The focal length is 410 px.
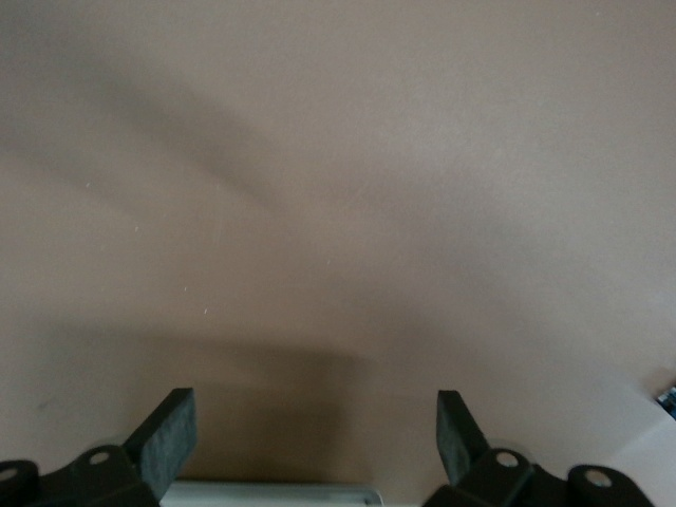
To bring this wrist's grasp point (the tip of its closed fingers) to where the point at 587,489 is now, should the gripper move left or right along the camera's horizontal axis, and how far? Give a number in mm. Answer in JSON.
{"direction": "right", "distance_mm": 66}

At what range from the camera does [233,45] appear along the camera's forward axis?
25.6 cm

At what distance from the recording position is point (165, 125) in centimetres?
27.2

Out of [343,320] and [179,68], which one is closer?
[179,68]

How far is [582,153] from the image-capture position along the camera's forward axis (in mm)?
316

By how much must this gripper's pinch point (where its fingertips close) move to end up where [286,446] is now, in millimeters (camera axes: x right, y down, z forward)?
(-47, 135, 262)

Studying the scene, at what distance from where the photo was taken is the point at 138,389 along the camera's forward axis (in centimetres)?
36.9

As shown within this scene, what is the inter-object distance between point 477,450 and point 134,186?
0.274 m

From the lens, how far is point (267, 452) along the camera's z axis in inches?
16.80

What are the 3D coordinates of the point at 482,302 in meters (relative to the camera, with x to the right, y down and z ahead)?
(0.128, 0.040, 0.371)

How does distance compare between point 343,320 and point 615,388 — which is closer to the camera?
point 343,320

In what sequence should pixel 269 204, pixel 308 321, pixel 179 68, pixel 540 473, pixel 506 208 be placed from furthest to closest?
pixel 308 321 → pixel 506 208 → pixel 269 204 → pixel 179 68 → pixel 540 473

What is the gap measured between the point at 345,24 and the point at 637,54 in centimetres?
20.8

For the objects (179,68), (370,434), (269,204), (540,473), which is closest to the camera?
(540,473)

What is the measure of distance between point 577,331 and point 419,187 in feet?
0.758

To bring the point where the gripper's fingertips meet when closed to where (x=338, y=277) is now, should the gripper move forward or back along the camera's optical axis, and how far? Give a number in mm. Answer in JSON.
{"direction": "forward", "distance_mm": 176}

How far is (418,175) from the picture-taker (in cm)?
30.9

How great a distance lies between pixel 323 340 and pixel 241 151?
0.179 meters

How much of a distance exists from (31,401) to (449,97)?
433 mm

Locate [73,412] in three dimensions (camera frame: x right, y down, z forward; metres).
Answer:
(-0.246, 0.142, 0.372)

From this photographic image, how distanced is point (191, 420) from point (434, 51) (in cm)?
26.0

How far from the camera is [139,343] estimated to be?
347 mm

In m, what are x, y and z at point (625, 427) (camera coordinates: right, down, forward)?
(0.336, 0.200, 0.479)

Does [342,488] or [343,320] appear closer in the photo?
[343,320]

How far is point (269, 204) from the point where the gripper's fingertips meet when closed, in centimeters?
17.9

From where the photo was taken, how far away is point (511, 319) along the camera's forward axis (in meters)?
0.384

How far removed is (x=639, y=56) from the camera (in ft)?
0.945
